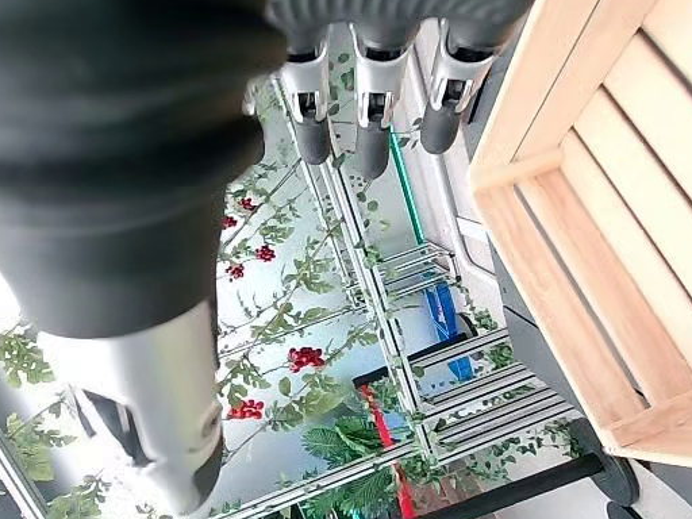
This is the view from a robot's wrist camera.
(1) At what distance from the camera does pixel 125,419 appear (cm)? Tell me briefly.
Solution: 7.3 cm.
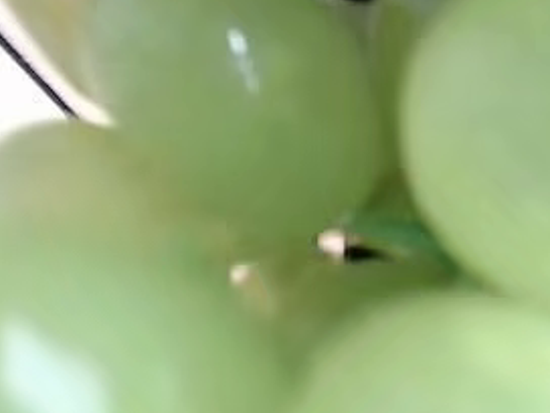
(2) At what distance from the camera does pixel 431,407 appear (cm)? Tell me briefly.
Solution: 4.9 cm.
